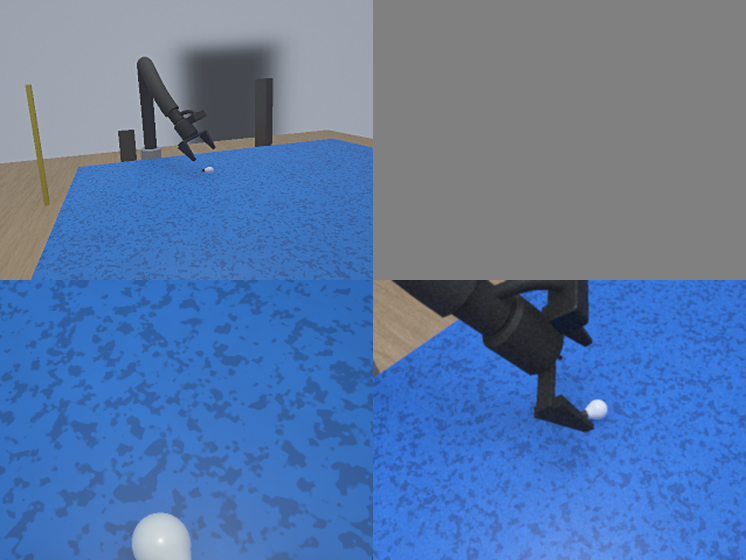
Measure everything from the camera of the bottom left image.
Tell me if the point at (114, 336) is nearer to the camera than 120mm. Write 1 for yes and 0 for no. 0
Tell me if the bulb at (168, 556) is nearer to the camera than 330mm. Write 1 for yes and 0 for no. 1
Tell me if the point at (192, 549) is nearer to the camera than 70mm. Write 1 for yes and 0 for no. 0
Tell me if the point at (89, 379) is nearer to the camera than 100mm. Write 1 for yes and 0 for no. 0
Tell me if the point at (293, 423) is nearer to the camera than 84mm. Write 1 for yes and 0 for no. 0
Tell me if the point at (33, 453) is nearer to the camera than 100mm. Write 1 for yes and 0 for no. 0
